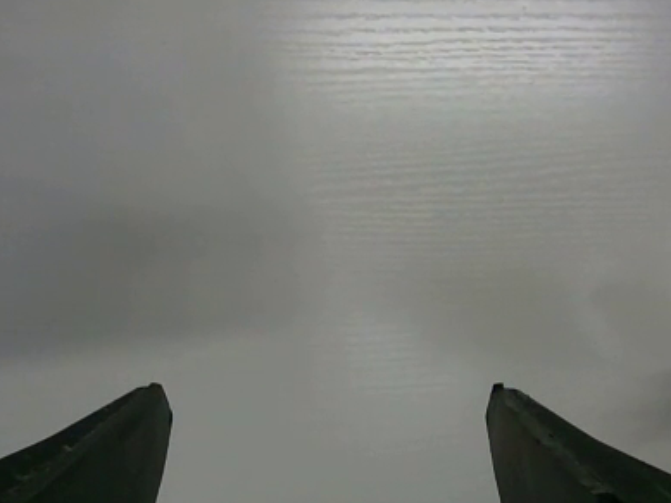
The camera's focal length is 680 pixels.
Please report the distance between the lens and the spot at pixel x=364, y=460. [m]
0.300 meters
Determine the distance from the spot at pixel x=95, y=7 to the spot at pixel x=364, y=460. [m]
0.209 meters
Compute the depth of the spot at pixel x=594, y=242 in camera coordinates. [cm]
28.4 centimeters
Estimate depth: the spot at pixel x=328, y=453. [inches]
11.6 inches
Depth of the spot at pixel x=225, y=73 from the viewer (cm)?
23.7 centimeters
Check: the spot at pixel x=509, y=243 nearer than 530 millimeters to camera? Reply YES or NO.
YES
